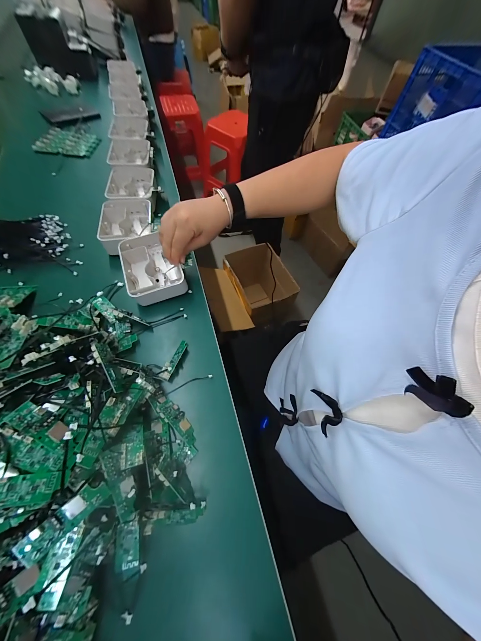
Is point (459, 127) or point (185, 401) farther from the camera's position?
point (185, 401)

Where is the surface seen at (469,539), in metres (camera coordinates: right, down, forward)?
(0.160, 0.154, 0.148)

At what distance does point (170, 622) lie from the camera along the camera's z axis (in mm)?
250

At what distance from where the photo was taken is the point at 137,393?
0.281 metres

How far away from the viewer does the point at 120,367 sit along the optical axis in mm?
294

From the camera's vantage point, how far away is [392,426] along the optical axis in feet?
0.638

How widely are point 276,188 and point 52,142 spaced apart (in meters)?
0.694

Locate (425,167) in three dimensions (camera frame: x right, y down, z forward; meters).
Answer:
(0.178, -0.147, 0.204)

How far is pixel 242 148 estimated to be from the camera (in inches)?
50.06

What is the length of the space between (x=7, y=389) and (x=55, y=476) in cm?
10.2

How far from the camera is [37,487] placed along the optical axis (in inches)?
7.71

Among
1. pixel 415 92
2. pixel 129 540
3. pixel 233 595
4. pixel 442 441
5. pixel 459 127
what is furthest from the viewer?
pixel 415 92

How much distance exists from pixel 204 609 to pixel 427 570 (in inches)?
10.90

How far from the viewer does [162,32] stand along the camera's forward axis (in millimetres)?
1395

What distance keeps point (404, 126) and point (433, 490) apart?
1.836 m

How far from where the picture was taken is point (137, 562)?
9.02 inches

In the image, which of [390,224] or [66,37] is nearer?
[390,224]

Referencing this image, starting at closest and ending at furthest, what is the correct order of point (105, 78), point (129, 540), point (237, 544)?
point (129, 540) → point (237, 544) → point (105, 78)

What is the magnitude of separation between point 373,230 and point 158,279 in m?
0.355

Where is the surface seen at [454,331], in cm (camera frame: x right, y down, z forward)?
(16.5, 0.9, 16.3)

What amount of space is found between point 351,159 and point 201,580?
65.1cm

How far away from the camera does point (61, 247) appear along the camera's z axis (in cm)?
43.3

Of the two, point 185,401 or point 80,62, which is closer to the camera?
point 185,401
